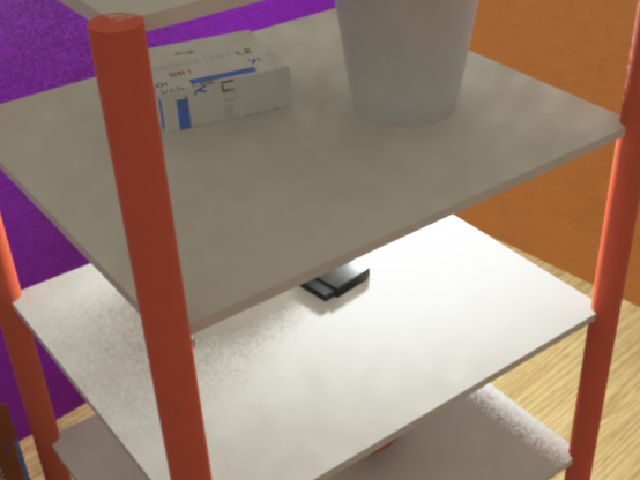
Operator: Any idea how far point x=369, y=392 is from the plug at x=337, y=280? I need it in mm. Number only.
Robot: 104
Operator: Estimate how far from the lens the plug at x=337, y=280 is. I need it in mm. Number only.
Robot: 641
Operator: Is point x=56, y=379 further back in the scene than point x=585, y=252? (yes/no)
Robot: No.
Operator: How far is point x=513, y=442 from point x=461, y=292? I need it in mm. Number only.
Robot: 144
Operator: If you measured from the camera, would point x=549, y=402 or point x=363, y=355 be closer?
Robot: point x=363, y=355
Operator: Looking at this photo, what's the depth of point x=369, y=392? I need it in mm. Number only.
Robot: 561
